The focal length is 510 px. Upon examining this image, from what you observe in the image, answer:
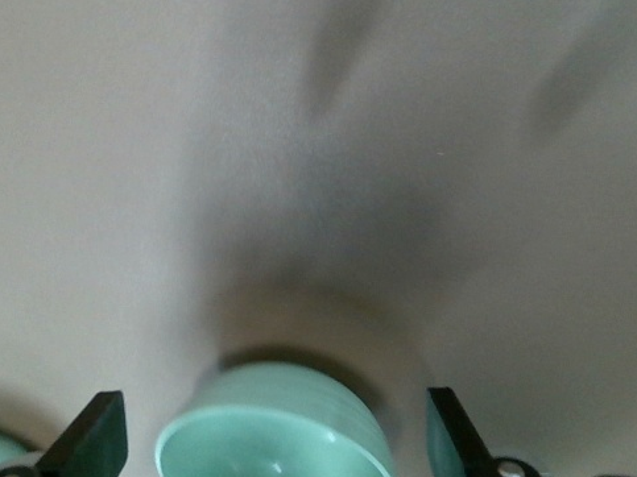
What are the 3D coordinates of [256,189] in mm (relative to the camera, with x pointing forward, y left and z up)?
(241, 29, 24)

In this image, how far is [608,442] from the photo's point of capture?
0.292m

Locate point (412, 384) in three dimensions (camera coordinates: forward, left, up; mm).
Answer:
(296, -53, -83)

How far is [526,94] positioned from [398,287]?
111 millimetres

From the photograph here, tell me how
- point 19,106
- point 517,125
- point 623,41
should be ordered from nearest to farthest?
point 623,41, point 517,125, point 19,106

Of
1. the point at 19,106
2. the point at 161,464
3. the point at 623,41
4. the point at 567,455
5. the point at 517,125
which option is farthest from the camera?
the point at 567,455

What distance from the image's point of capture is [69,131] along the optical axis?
9.43 inches

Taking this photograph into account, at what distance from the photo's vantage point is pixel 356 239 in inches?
9.71

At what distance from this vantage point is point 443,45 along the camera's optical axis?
18.8 cm

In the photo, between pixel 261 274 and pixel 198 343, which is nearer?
pixel 261 274

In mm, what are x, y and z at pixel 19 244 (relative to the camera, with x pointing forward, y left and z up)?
(290, 172, -3)

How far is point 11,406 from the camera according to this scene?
0.391 m

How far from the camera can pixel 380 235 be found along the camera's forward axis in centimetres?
24.3

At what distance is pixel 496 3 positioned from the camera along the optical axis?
0.177 m

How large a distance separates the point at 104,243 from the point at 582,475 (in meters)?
0.308

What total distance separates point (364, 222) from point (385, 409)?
13.3cm

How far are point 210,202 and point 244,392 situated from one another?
9.3 centimetres

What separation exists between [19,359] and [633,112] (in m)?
0.389

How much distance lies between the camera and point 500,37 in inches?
7.22

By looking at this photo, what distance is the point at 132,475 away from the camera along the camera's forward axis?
416mm

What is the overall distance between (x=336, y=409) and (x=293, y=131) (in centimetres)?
13.2

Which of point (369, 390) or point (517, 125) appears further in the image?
point (369, 390)

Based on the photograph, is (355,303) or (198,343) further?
(198,343)
